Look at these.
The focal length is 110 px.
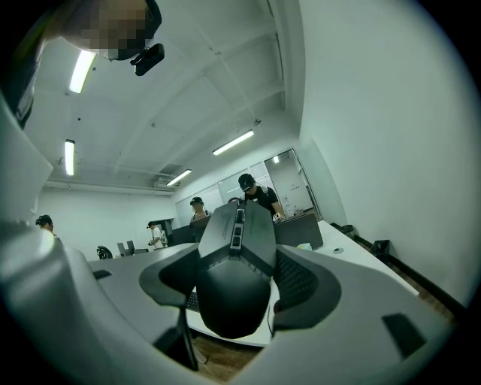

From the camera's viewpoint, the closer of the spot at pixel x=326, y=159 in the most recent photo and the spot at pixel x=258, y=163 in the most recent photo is the spot at pixel x=326, y=159 in the most recent photo.
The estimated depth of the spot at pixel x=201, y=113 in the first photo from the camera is two hundred thirty-six centimetres.
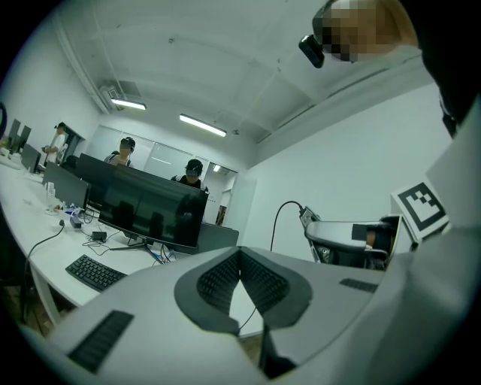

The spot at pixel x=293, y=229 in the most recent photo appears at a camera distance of one hundred thirty-seven centimetres.
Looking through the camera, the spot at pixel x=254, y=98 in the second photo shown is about two hundred fourteen centimetres away.
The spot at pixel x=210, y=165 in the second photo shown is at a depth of three hundred forty-six centimetres.
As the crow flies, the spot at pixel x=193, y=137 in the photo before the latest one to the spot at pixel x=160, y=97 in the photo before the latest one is one hundred thirty-four centimetres.
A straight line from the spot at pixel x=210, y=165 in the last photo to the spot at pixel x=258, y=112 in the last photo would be two hundred seven centimetres long.
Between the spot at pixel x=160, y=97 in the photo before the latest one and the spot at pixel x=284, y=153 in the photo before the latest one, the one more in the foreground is the spot at pixel x=160, y=97 in the photo before the latest one.
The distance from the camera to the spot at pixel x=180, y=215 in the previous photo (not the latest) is four hundred thirty-four centimetres.
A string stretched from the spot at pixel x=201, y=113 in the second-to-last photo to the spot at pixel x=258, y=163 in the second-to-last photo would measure one hundred ninety-eight centimetres.
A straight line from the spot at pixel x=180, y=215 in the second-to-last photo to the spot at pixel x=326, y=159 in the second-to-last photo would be five hundred six centimetres long.
